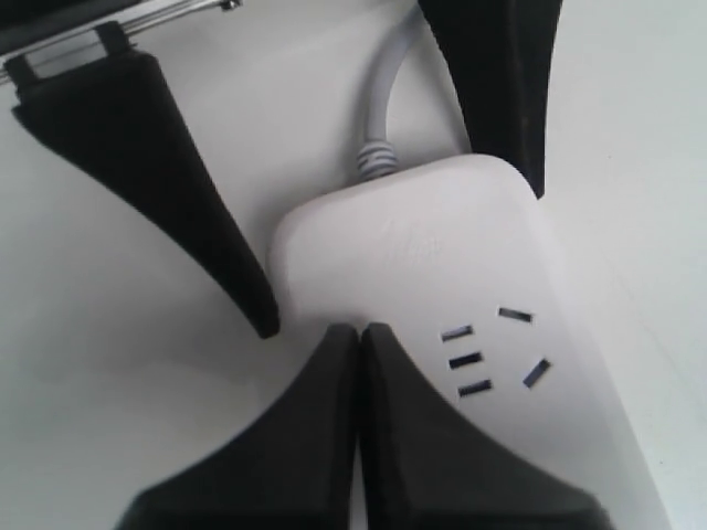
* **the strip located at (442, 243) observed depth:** 121 mm
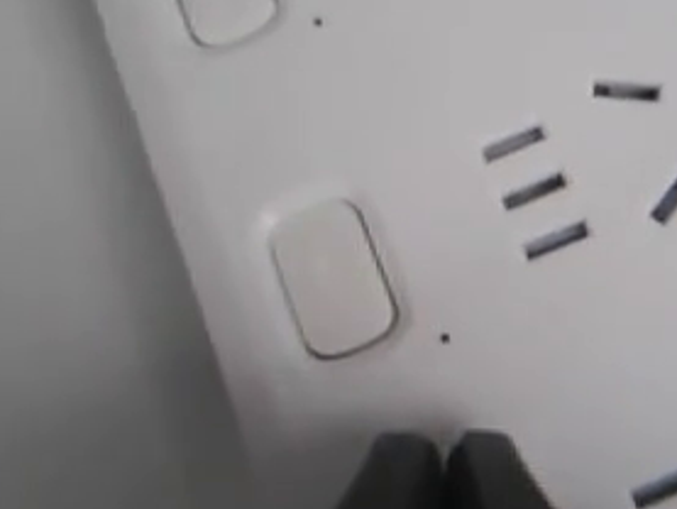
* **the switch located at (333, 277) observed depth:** 127 mm
